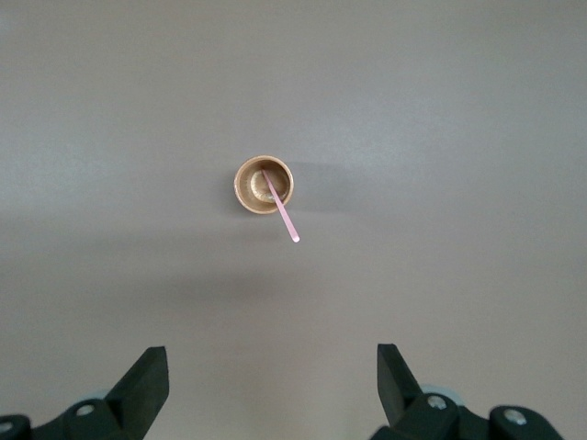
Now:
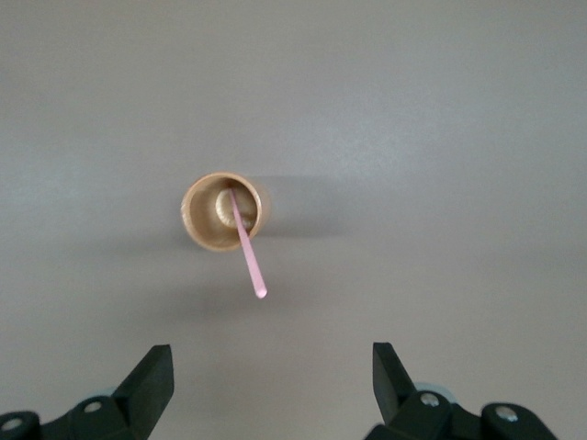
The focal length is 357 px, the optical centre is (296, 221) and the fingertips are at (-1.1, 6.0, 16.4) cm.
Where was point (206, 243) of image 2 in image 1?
[250, 208]
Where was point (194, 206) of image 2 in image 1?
[241, 180]
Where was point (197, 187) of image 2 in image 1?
[246, 166]
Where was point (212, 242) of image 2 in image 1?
[254, 207]
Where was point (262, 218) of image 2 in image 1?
[292, 192]
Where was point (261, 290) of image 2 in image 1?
[295, 237]
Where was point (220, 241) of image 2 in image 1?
[258, 207]
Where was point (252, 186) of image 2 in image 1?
[287, 167]
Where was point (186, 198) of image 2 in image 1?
[238, 173]
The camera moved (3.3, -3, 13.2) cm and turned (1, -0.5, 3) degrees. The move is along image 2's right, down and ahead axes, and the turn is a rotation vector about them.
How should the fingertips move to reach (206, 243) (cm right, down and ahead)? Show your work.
In image 1: (250, 208)
Lens distortion: small
With the camera's turn undone = (250, 208) rotated by (-1, 0.5, -3) degrees = (253, 217)
Shift in x = 253 - 206 = 47 px
Pixels from centre = 253 - 296 = -43 px
Depth = (focal length * move right - pixels from centre * move ahead) / shift = (357 * 3.3 - (-43) * 13.2) / 47 = (1178.1 - (-567.6)) / 47 = 1745.7 / 47 = 37.1 cm
Right of the camera = (x - centre x) * depth / focal length = (206 - 296) * 37.1 / 357 = -9.4 cm
Down from the camera = (y - centre y) * depth / focal length = (243 - 221) * 37.1 / 357 = 2.3 cm
Offset = (right, down, depth) - fingertips = (-9.4, 2.3, 37.1) - (-1.1, 6.0, 16.4) = (-8.3, -3.7, 20.7) cm
Between the fingers? no
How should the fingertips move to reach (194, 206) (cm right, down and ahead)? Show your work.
In image 1: (241, 180)
Lens distortion: small
With the camera's turn undone = (241, 180) rotated by (-1, 0.5, -3) degrees = (242, 189)
Shift in x = 242 - 194 = 48 px
Pixels from centre = 242 - 296 = -54 px
Depth = (focal length * move right - pixels from centre * move ahead) / shift = (357 * 3.3 - (-54) * 13.2) / 48 = (1178.1 - (-712.8)) / 48 = 1890.9 / 48 = 39.4 cm
Right of the camera = (x - centre x) * depth / focal length = (194 - 296) * 39.4 / 357 = -11.3 cm
Down from the camera = (y - centre y) * depth / focal length = (206 - 221) * 39.4 / 357 = -1.7 cm
Offset = (right, down, depth) - fingertips = (-11.3, -1.7, 39.4) - (-1.1, 6.0, 16.4) = (-10.2, -7.7, 23.0) cm
Between the fingers? no
